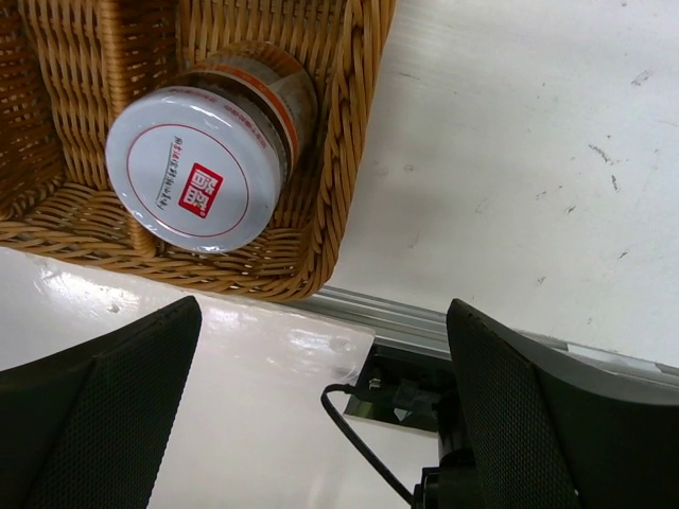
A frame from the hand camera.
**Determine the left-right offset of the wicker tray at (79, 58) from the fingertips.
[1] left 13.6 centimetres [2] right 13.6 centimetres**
1

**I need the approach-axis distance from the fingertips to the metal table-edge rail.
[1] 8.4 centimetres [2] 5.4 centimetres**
1

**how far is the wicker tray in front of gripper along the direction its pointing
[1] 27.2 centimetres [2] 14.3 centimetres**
2

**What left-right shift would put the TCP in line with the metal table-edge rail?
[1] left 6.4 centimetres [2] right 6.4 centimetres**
2

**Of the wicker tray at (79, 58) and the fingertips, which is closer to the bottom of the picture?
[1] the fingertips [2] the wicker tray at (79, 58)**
1

